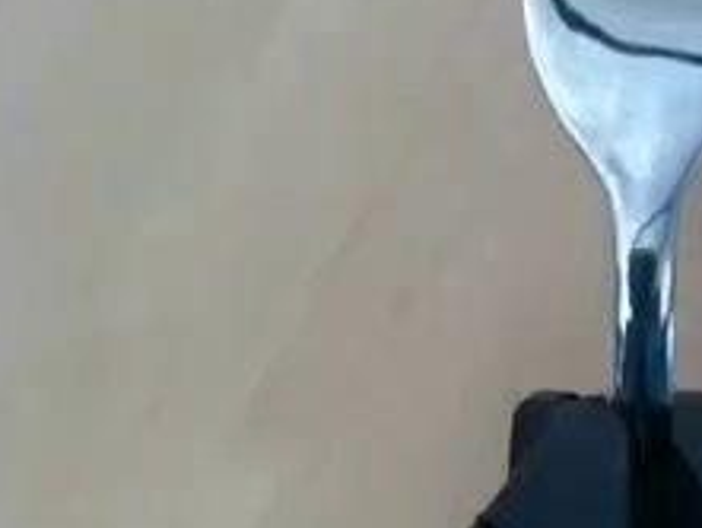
estimated depth of the point at (408, 176) (meters)	0.150
distance camera to the point at (560, 49) (meters)	0.102
range the point at (408, 176) to the point at (331, 46) (meters)	0.023
camera depth of the point at (55, 329) (meters)	0.176
est. distance the point at (560, 49) to the point at (55, 329) (meters)	0.106
the point at (420, 55) / the point at (449, 17) distance (meters)	0.007
the point at (420, 55) depth (meters)	0.149
sensor-to-point at (96, 252) distance (meters)	0.173
